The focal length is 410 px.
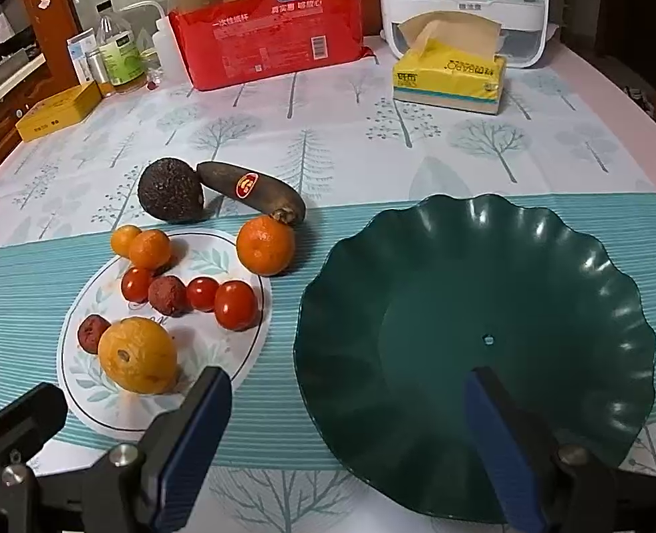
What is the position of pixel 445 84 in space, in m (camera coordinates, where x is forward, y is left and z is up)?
(0.441, -0.139, 0.218)

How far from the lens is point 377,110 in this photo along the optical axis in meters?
0.48

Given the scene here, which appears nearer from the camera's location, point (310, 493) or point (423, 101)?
point (310, 493)

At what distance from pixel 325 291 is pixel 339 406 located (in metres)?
0.08

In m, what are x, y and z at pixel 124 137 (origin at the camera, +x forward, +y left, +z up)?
(0.546, 0.312, 0.194)

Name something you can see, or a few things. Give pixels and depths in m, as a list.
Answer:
- round printed mat (92, 407): 0.262 m
- yellow-orange citrus (139, 354): 0.238 m
- dark banana (252, 191): 0.352 m
- avocado (169, 191): 0.351 m
- empty green scalloped bowl (413, 313): 0.276 m

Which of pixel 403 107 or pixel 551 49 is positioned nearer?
pixel 403 107

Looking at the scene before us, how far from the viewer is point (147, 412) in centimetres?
25.7

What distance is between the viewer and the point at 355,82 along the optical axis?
0.54m

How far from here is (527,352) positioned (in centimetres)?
23.8

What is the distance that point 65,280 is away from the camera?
1.175 ft

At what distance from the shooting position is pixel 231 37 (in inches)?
20.79

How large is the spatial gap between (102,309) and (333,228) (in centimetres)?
22.0

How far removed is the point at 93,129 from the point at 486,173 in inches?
24.79

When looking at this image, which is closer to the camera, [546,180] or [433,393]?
[433,393]

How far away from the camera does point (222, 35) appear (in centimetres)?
52.2

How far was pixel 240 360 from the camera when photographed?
0.28 m

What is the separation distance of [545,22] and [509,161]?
0.30m
